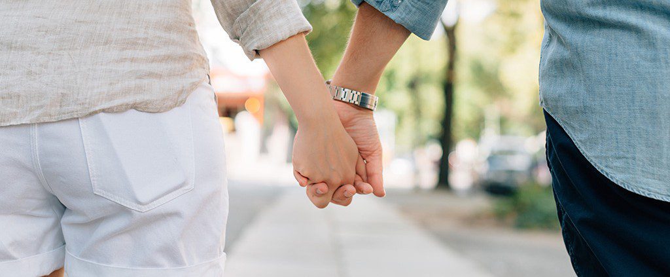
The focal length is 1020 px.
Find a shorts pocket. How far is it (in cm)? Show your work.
Location: (139, 156)
Edge pixels: (86, 151), (193, 161)
Size in the image = √((193 − 86)² + (161 − 151)²) = 107 px
True size ≈ 10.9 cm
Distance from the camera = focal length × true size / size in the image = 1020 × 10.9 / 107 = 103.9 cm
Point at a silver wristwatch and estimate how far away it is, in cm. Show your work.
Location: (353, 96)
Edge pixels: (326, 85), (377, 104)
Size in the image = √((377 − 326)² + (104 − 85)²) = 54 px
True size ≈ 7.5 cm
Distance from the camera = focal length × true size / size in the image = 1020 × 7.5 / 54 = 141.7 cm
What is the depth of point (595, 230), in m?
1.052
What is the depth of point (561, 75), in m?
1.072
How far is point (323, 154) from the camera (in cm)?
122.4
